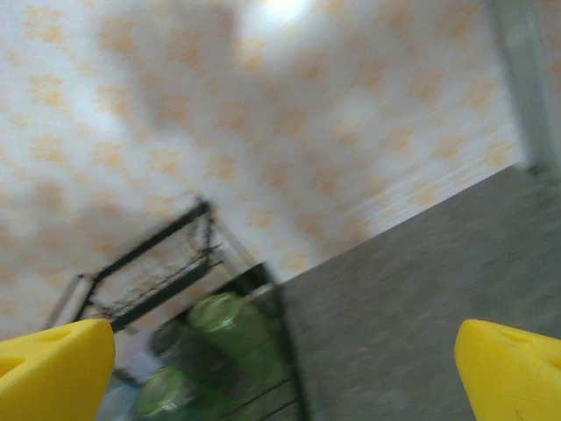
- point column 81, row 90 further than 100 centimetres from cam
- No.
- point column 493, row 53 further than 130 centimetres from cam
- No.
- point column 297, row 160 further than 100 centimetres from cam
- No.
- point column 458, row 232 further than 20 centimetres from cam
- Yes.
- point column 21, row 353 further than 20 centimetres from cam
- No.
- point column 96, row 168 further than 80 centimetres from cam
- No.
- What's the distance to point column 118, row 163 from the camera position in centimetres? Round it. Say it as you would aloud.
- Fifty-eight centimetres.
